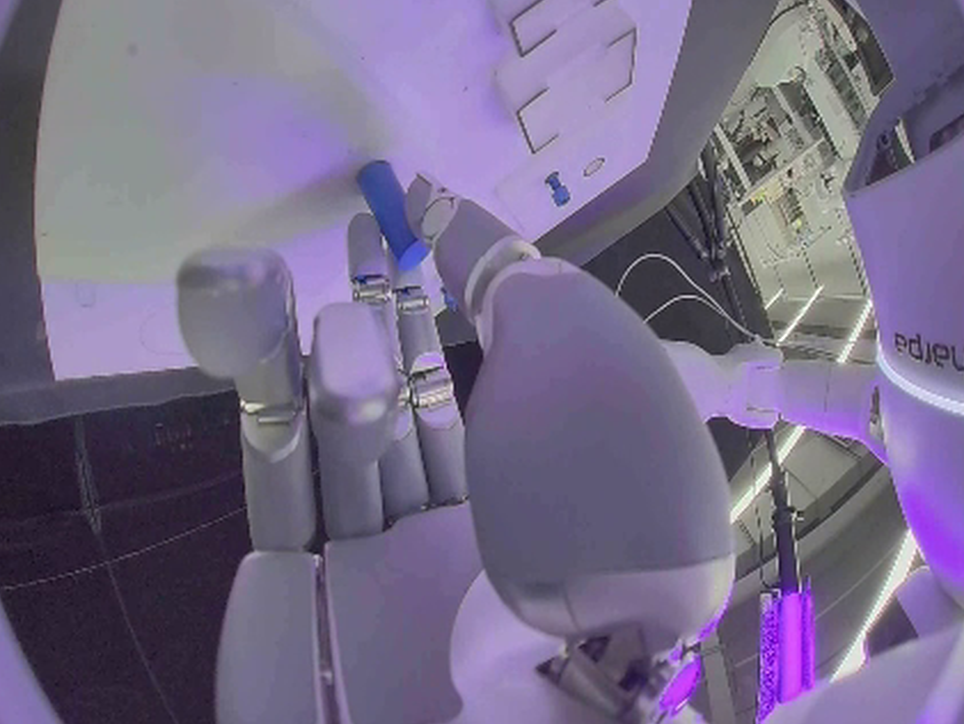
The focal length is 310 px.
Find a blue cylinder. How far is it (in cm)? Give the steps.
Location: (385, 195)
Edges: (369, 164), (418, 265)
Size in pixels = √((418 - 369)² + (265 - 164)²) = 112 px
Physical size ≈ 4.3 cm
Distance = focal length × physical size / size in pixels = 310 × 4.3 / 112 = 11.9 cm
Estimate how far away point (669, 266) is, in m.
0.696
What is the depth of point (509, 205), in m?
0.242
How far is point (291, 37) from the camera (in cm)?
6.8
